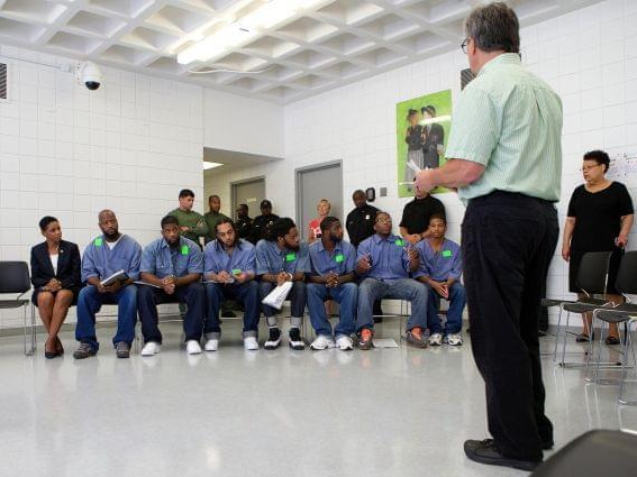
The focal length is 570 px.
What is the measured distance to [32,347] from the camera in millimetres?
5056

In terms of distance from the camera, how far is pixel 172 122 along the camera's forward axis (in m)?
7.58

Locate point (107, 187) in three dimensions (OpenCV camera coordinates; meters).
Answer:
(-2.61, -0.62, 6.99)

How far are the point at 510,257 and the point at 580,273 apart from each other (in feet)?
9.69

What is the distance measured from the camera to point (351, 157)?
781 cm

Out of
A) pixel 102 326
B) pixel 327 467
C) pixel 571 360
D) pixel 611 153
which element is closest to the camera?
pixel 327 467

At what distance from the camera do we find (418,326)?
192 inches

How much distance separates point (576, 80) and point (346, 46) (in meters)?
2.59

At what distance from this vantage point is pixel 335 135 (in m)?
8.04

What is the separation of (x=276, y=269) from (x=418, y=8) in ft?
9.93

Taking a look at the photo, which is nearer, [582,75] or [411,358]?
[411,358]

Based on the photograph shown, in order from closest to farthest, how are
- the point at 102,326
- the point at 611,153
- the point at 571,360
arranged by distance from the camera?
the point at 571,360, the point at 611,153, the point at 102,326

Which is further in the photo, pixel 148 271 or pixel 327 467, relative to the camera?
pixel 148 271

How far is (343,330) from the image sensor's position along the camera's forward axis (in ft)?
15.8

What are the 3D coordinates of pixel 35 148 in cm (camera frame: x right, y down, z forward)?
(-323, -103, 645)

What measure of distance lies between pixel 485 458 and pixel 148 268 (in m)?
3.54

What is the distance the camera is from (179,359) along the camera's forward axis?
14.3 feet

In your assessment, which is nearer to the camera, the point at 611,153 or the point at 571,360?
the point at 571,360

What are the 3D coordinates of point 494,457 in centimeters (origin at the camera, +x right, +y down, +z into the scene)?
(63, 78, 202)

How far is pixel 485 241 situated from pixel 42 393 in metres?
2.73

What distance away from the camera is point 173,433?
247cm

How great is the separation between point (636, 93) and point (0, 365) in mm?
5895

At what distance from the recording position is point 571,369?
3793 mm
